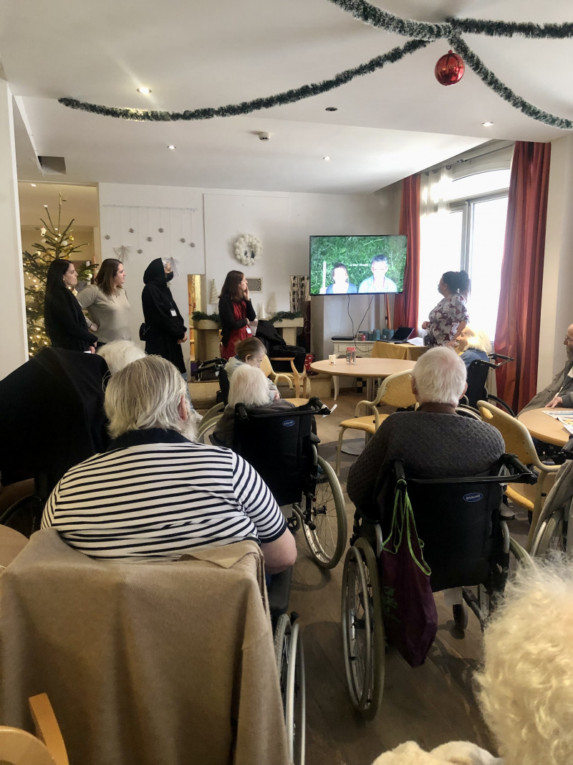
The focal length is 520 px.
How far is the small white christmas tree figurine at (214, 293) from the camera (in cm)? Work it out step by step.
Edge pixels: (214, 279), (213, 304)
Real span ≈ 34.2 cm
Apparent span = √((214 − 213)² + (304 − 279)²) = 25 px
Distance from the camera = focal length × real span ÷ apparent span = 520 × 34.2 ÷ 25 = 711.4 cm
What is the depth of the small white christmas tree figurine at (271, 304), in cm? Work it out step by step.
Edge pixels: (271, 292), (271, 316)
Real span ≈ 33.7 cm
Apparent span = 316 − 292 = 24 px
Distance from the camera = focal length × real span ÷ apparent span = 520 × 33.7 ÷ 24 = 730.2 cm
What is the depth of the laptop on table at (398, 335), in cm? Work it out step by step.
Edge pixels: (382, 333), (414, 333)
Real span ≈ 39.1 cm
Apparent span = 414 − 382 = 32 px
Distance from the camera = focal length × real span ÷ apparent span = 520 × 39.1 ÷ 32 = 635.4 cm
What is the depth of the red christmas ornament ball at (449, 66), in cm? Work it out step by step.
Edge pixels: (449, 50), (449, 86)
Real span ≈ 17.8 cm
Apparent span = 86 − 50 = 36 px
Distance from the camera = focal length × real span ÷ apparent span = 520 × 17.8 ÷ 36 = 257.1 cm
